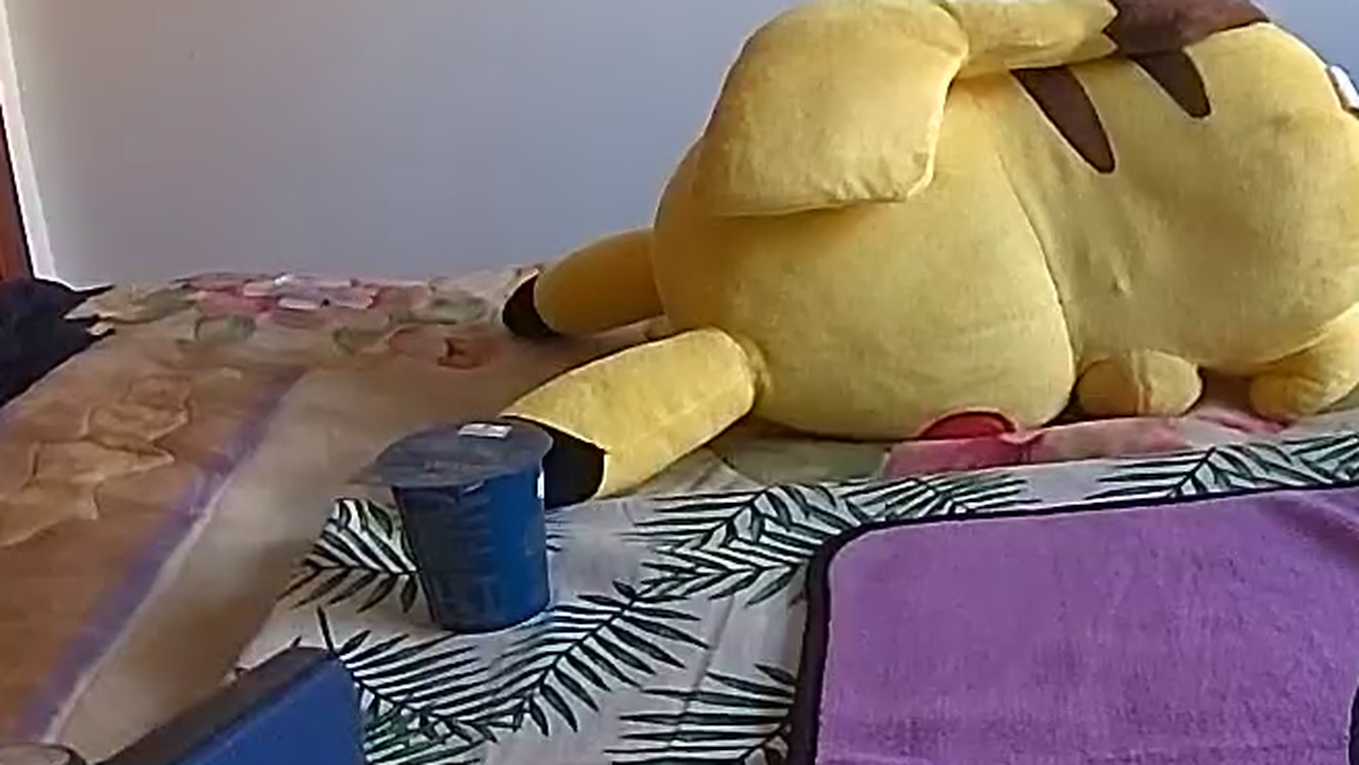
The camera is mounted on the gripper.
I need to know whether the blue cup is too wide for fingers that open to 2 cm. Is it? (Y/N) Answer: Y
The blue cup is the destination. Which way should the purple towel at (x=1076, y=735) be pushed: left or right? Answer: left
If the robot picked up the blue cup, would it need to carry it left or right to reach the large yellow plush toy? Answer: right
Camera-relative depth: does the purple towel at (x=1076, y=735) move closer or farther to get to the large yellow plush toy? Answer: farther
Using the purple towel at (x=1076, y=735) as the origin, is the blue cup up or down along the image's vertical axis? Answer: up
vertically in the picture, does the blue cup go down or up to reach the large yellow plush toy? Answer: up
